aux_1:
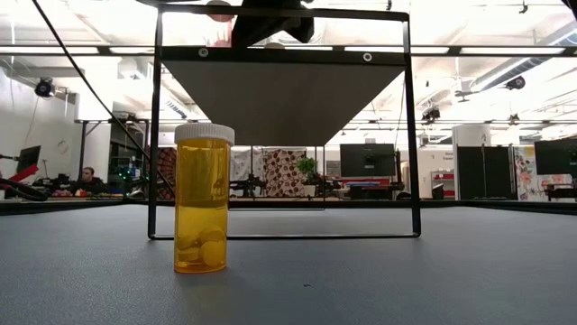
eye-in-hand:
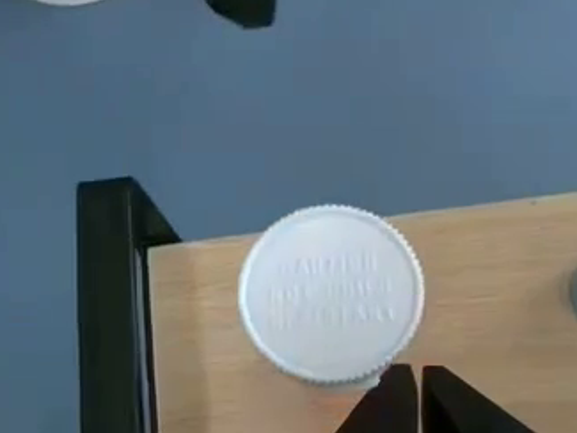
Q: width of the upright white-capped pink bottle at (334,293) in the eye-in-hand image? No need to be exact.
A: 1 inch
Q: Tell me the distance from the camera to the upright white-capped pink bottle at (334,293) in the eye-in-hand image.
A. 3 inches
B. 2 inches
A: A
